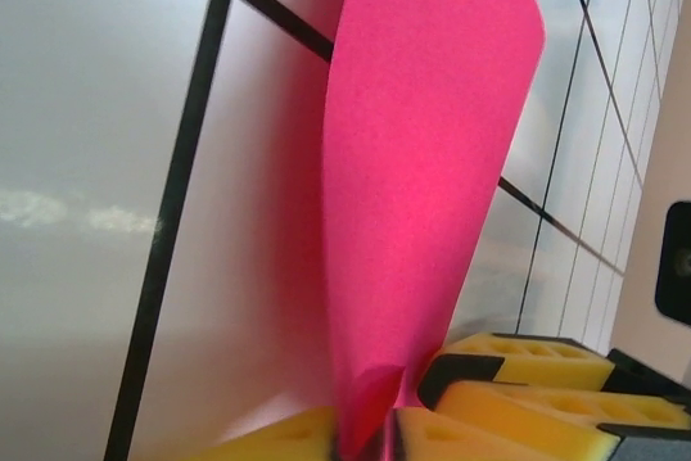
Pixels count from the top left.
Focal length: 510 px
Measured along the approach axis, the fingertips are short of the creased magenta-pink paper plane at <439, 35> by 4.9 centimetres.
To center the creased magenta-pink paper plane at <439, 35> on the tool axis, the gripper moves 1.5 centimetres to the right and 6.4 centimetres up.
